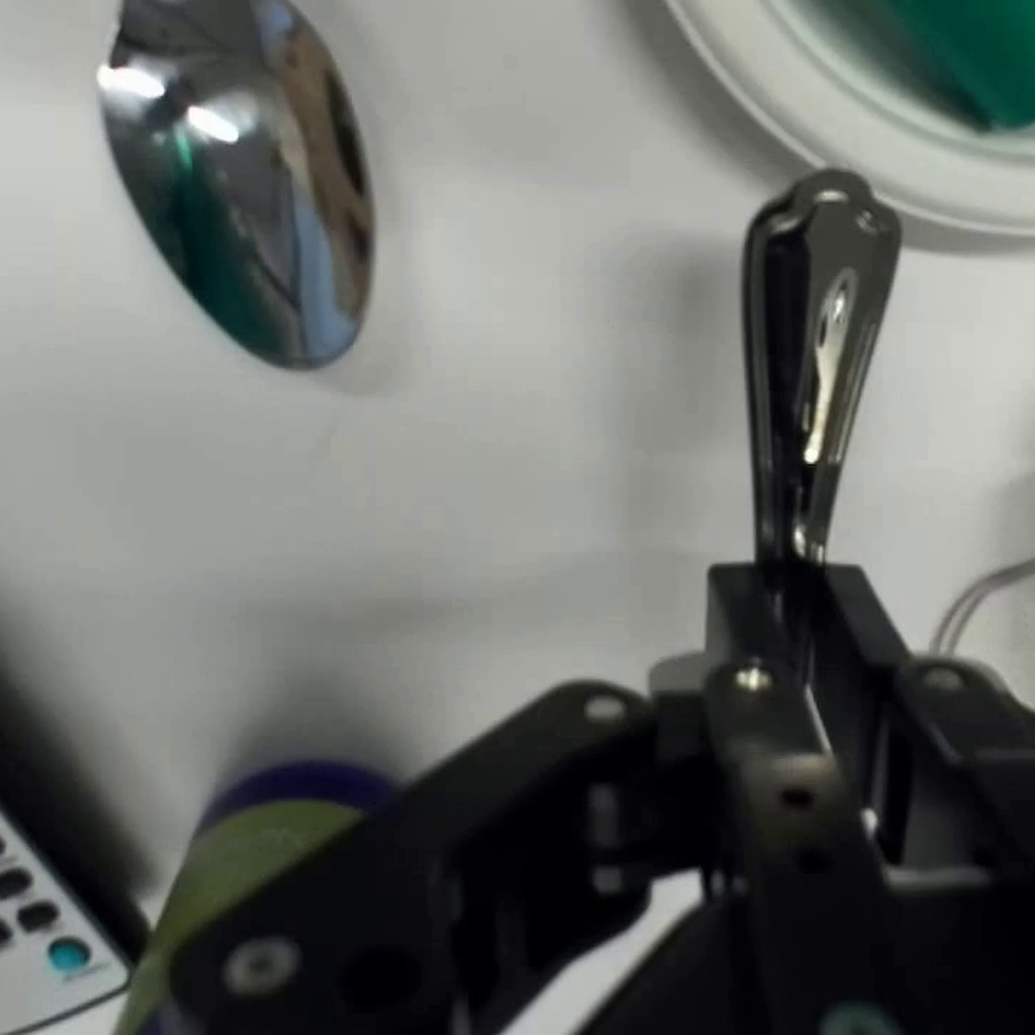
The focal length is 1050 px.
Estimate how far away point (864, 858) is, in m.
0.090
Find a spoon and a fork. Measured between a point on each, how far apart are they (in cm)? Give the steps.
Spoon: at (247, 181), depth: about 15.2 cm
Fork: at (827, 345), depth: about 15.2 cm
Gap across the image: about 8.7 cm
Depth gap = 15.2 - 15.2 = 0.0 cm
Distance = sqrt(gap across the image^2 + depth gap^2) = sqrt(8.7^2 + 0.0^2) = 8.7 cm
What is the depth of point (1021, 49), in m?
0.153
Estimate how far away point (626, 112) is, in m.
0.177
